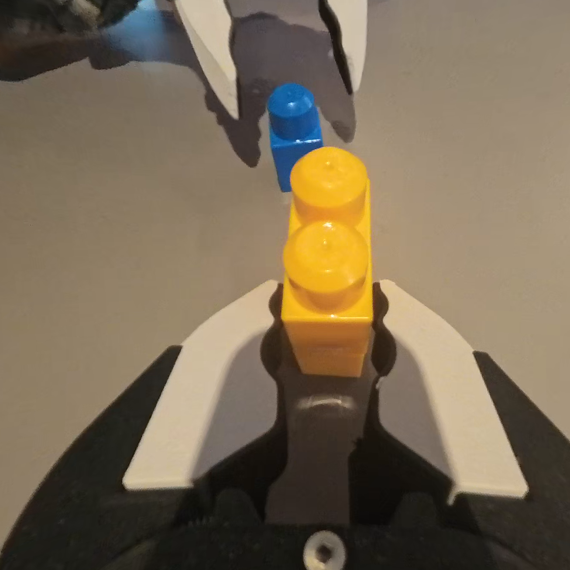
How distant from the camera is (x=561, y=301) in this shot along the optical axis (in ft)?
0.583

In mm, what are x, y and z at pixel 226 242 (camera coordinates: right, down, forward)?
(-36, -26, 236)

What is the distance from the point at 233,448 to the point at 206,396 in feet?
0.053

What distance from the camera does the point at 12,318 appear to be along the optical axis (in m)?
0.233

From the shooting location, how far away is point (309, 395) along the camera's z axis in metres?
0.178

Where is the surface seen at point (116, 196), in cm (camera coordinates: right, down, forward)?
(-11.6, -6.0, 27.1)

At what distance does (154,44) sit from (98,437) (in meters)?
0.388

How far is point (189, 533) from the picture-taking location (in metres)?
0.051

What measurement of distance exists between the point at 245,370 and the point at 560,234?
21.5 centimetres

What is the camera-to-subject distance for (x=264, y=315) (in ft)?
0.351

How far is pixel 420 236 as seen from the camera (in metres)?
0.213

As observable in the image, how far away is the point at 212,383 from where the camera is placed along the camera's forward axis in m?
0.083

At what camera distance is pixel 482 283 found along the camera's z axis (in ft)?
0.627

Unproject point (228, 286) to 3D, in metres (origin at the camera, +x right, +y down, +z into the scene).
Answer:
(-0.032, 0.002, 0.219)

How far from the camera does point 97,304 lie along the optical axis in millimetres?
228
